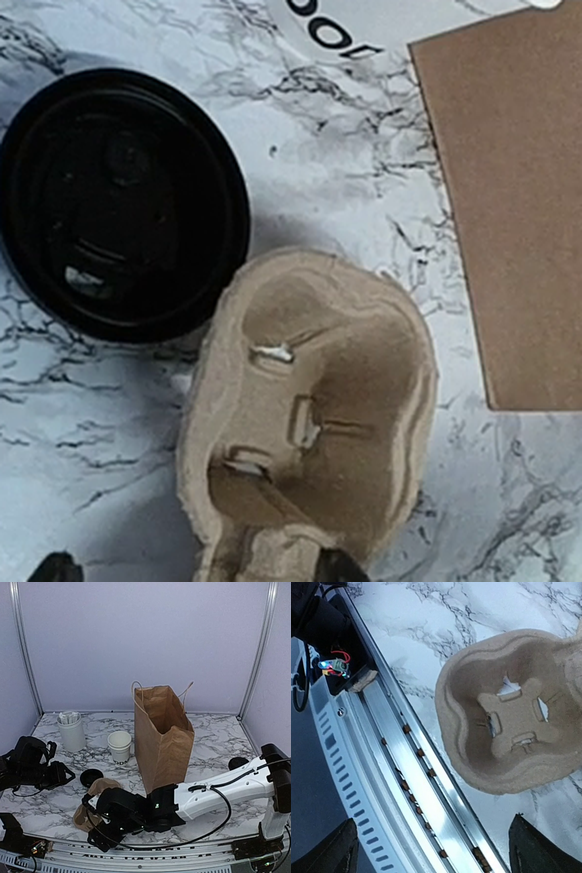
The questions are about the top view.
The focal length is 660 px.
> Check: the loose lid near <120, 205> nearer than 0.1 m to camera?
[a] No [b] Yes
[a]
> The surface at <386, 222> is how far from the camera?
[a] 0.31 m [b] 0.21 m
[a]
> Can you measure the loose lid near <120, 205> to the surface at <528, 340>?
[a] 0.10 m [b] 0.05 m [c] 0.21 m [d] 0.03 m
[c]
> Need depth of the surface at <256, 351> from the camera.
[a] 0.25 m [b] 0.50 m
[a]
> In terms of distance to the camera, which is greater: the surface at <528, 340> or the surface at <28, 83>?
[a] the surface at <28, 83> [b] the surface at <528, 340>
[b]
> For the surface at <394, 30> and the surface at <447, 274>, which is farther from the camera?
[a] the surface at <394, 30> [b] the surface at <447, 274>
[b]
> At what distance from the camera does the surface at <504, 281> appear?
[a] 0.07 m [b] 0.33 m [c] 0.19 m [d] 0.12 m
[b]
